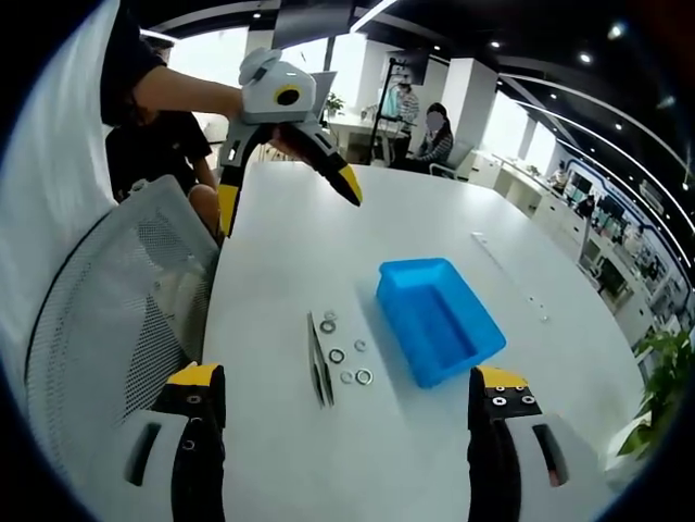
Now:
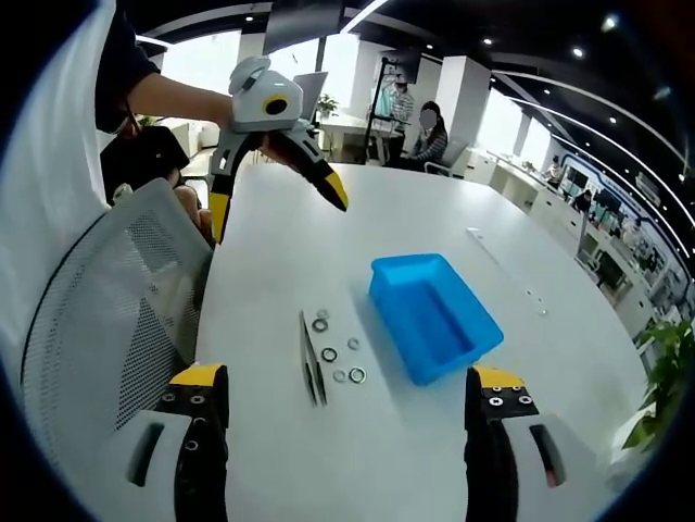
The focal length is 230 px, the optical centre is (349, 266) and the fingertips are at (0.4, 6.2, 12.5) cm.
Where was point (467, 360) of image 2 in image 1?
[470, 364]
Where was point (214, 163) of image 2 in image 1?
[223, 154]
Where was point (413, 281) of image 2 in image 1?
[419, 284]
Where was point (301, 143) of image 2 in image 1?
[313, 135]
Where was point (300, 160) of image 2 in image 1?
[312, 153]
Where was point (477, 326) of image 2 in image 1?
[481, 331]
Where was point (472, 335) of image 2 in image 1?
[476, 340]
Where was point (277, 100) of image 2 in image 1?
[289, 90]
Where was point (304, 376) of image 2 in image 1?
[312, 378]
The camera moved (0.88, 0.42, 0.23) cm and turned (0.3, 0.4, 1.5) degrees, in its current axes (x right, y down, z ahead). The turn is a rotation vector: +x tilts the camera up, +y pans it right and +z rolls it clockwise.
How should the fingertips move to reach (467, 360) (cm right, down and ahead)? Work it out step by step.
Same point in image 1: (470, 364)
Lens distortion: too large to triangulate
Depth ≈ 19.8 cm
Right of the camera ≈ 12.0 cm
Down from the camera ≈ 9.6 cm
Offset = (right, down, depth) - fingertips = (12.0, 9.6, 19.8) - (0.4, 6.2, 12.5) = (11.6, 3.4, 7.3) cm
Between the fingers? no
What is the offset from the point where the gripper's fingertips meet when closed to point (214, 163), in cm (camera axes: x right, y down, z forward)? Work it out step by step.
Same point in image 1: (223, 154)
Lens distortion: too large to triangulate
Depth ≈ 19.4 cm
Right of the camera ≈ -14.2 cm
Down from the camera ≈ -10.8 cm
Offset = (right, down, depth) - fingertips = (-14.2, -10.8, 19.4) - (0.4, 6.2, 12.5) = (-14.6, -17.0, 6.9) cm
Between the fingers? no
